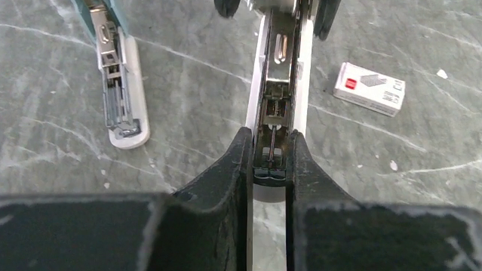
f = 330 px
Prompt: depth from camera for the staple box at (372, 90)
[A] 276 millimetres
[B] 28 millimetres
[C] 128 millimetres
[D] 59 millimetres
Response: A

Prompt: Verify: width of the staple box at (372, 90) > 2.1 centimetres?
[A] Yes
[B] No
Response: A

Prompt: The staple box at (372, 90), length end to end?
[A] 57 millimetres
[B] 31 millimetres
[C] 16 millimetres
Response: A

